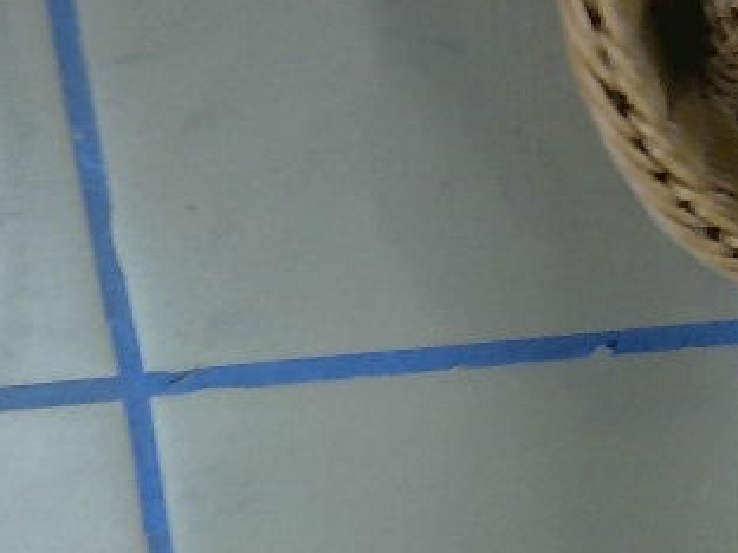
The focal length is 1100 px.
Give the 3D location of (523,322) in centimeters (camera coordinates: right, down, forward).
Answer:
(5.7, 1.7, 40.4)

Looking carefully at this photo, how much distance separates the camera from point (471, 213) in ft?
1.291

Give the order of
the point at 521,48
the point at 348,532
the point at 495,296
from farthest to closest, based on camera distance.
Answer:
the point at 348,532 > the point at 495,296 > the point at 521,48

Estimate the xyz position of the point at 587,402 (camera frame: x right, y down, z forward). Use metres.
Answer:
(0.083, 0.048, 0.413)

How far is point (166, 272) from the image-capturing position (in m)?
0.400

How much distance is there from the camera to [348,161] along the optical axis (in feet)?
1.276

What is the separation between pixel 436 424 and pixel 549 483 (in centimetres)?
5.1

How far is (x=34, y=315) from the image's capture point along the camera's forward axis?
0.405 meters

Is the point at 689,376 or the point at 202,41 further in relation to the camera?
the point at 689,376

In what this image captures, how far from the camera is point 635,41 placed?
32.2cm

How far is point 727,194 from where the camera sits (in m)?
0.338

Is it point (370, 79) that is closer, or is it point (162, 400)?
point (370, 79)

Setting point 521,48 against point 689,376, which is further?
point 689,376

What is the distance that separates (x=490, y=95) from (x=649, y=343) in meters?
0.110

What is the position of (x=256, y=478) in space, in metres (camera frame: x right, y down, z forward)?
(-0.043, 0.078, 0.422)

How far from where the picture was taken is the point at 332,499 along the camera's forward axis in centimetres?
42.5

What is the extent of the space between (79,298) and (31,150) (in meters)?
0.056

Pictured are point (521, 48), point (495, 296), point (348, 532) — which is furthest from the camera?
point (348, 532)

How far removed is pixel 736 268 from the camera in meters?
0.329

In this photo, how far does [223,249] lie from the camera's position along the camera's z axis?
0.398 metres

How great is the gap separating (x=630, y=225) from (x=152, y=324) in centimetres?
17.7

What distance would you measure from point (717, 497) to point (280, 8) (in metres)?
0.247

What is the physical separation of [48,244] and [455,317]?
14.9cm
